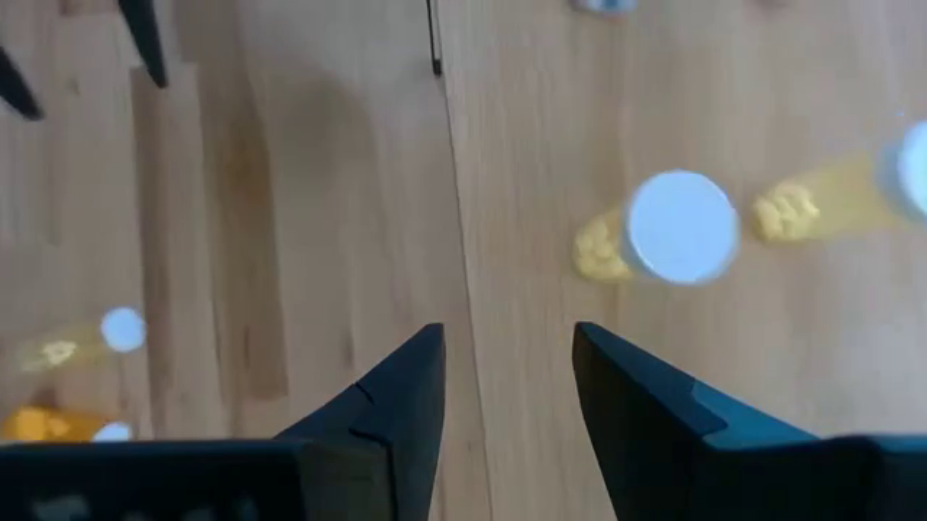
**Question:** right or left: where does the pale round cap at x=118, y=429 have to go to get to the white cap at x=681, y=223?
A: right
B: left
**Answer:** A: right

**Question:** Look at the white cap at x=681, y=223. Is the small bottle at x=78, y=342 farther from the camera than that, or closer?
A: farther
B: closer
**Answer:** A: farther

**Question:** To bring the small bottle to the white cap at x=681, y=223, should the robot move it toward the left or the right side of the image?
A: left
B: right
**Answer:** B: right

